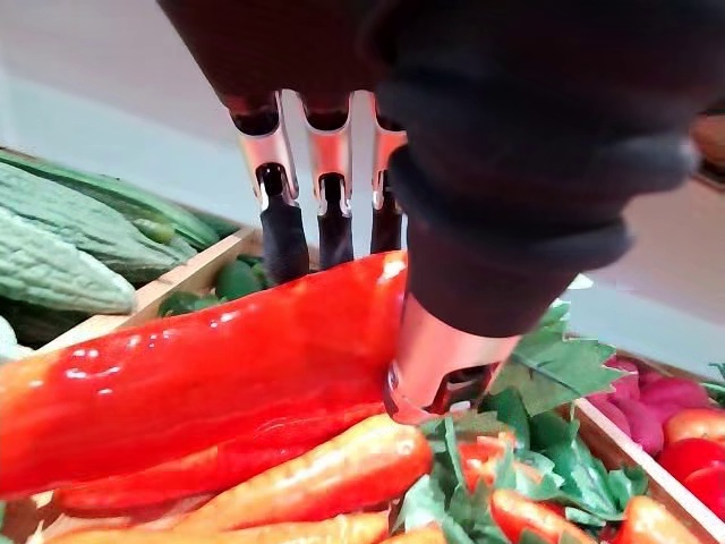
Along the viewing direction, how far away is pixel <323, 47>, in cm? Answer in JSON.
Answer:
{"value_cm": 6.9}
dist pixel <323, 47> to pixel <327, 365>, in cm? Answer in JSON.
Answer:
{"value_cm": 8.0}
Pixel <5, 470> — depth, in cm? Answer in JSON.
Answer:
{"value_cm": 9.9}
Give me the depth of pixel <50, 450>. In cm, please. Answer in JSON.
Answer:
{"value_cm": 10.0}
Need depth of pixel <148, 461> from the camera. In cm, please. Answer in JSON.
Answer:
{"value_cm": 10.8}
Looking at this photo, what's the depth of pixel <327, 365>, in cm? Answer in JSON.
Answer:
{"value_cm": 10.3}
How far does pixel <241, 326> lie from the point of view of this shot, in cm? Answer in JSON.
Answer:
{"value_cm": 10.5}
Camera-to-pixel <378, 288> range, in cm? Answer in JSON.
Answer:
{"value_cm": 10.4}
